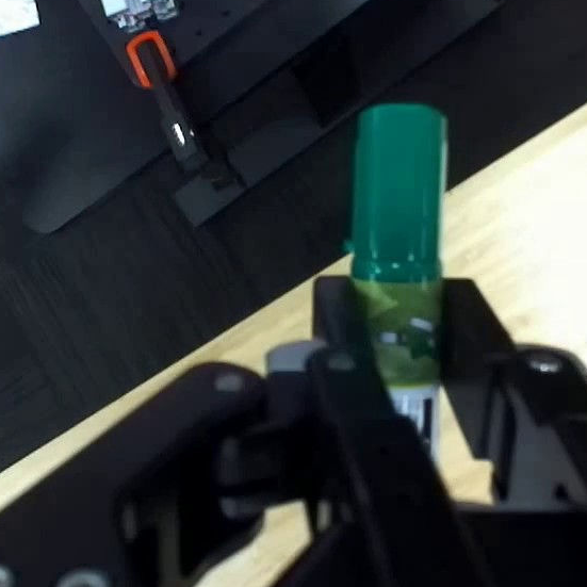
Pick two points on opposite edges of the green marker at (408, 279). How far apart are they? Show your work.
Physical size ~ 1.8 cm
Endpoints: (352, 278), (442, 281)
Size in the image = sqrt((442 - 352)**2 + (281 - 278)**2) = 90 px
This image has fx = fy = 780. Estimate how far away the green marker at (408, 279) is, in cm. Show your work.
Depth = focal length * physical size / size in the image = 780 * 1.8 / 90 = 15.6 cm
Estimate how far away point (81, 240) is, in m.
1.367
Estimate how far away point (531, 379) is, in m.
0.123
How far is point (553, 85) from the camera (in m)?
1.246
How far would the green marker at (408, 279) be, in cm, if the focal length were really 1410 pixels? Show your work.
Depth = focal length * physical size / size in the image = 1410 * 1.8 / 90 = 28.2 cm
